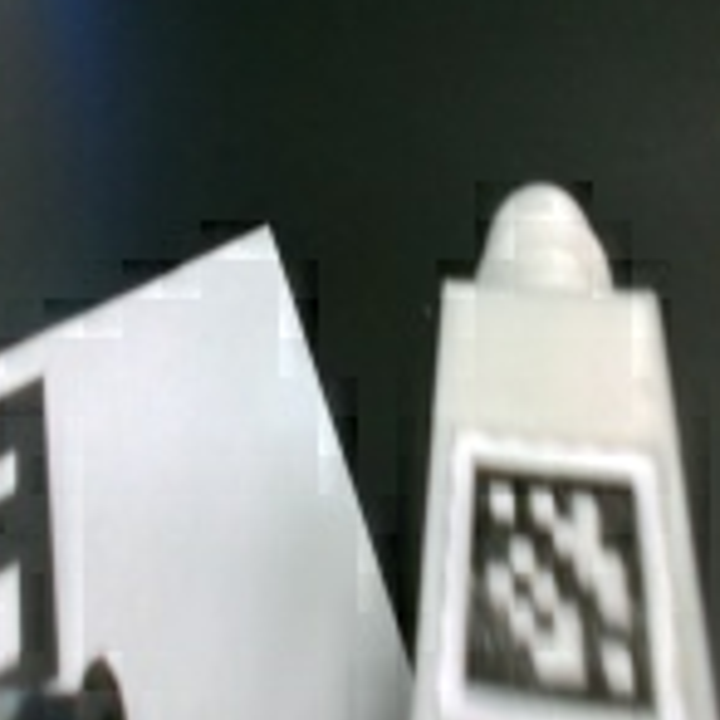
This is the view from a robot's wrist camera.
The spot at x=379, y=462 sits 0.143 meters from the camera.
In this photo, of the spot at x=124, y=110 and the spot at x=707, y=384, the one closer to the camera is the spot at x=707, y=384.
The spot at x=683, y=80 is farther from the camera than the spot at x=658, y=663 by 0.118 meters.
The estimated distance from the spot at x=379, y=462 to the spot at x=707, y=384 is 0.063 meters.
